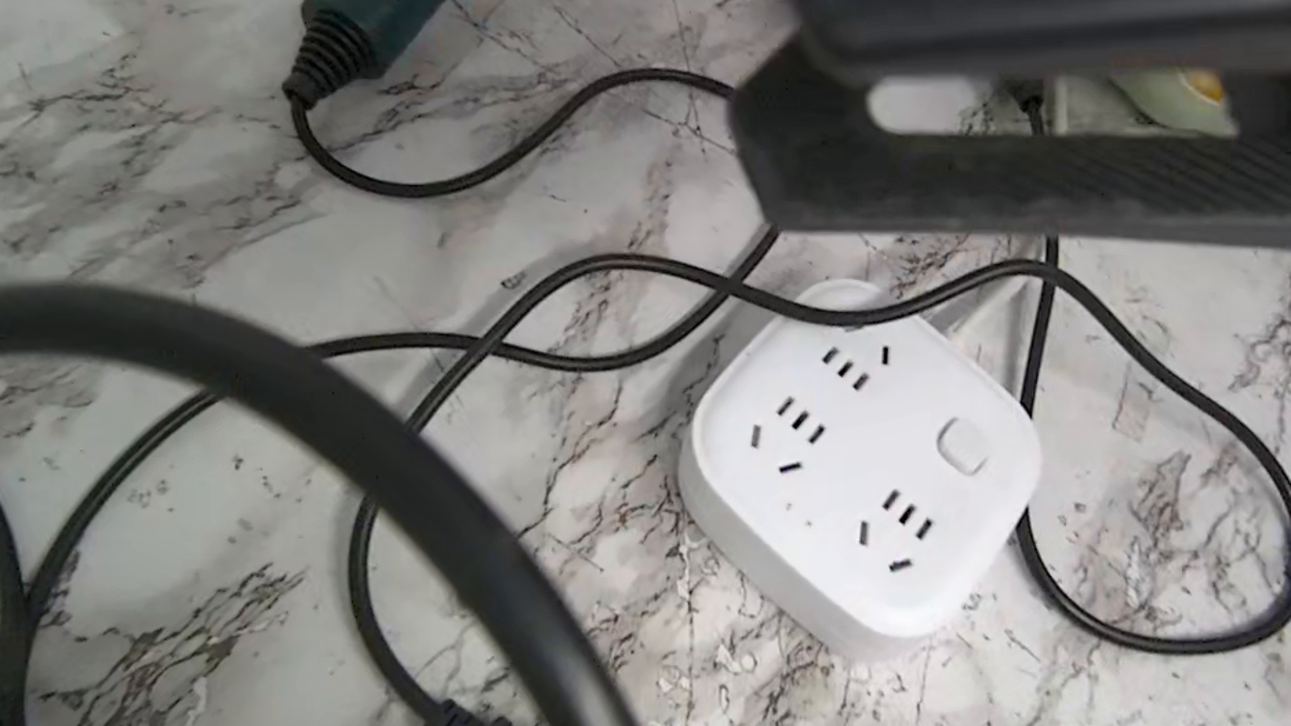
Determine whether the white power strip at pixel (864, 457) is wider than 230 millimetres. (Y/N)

N.

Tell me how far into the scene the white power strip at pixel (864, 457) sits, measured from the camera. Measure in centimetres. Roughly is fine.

Approximately 28 centimetres.

